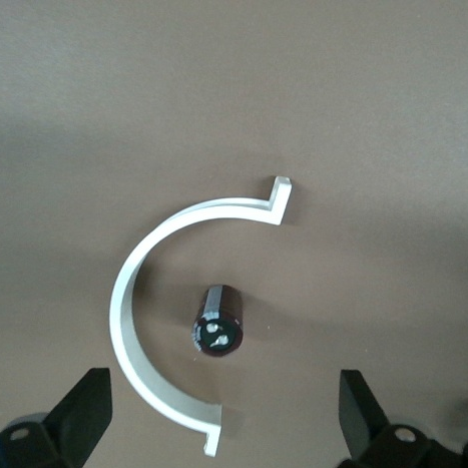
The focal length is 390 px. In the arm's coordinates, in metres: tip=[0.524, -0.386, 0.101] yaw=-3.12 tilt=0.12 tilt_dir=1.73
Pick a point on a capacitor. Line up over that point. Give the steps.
Capacitor: pixel (217, 322)
Going straight down, the gripper lands at: (229, 333)
Error right in the image ≈ -0.006 m
Error up in the image ≈ 0.007 m
Image right, in the arm's axes = (cos(yaw), sin(yaw)) = (cos(-3.12), sin(-3.12)) = (-1.000, -0.022)
Image up, in the arm's axes = (-sin(yaw), cos(yaw)) = (0.022, -1.000)
Move = error right × image right + error up × image up = -0.006 × (-1.000, -0.022) + 0.007 × (0.022, -1.000) = (0.006, -0.007) m
Goal = tip + move = (0.524, -0.386) + (0.006, -0.007) = (0.530, -0.393) m
Length of the move = √(0.006² + (-0.007)²) = 0.009 m
Lined up before moving (within 0.02 m)? 0.009 < 0.02, so yes
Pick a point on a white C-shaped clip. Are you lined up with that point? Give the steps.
White C-shaped clip: pixel (125, 330)
Going straight down, the gripper lands at: (229, 333)
Error right in the image ≈ -0.069 m
Error up in the image ≈ -0.011 m
Image right, in the arm's axes = (cos(yaw), sin(yaw)) = (cos(-3.12), sin(-3.12)) = (-1.000, -0.022)
Image up, in the arm's axes = (-sin(yaw), cos(yaw)) = (0.022, -1.000)
Move = error right × image right + error up × image up = -0.069 × (-1.000, -0.022) + (-0.011) × (0.022, -1.000) = (0.069, 0.013) m
Goal = tip + move = (0.524, -0.386) + (0.069, 0.013) = (0.593, -0.373) m
Length of the move = √(0.069² + 0.013²) = 0.070 m
Lined up (within 0.02 m)? 0.070 ≥ 0.02, so no
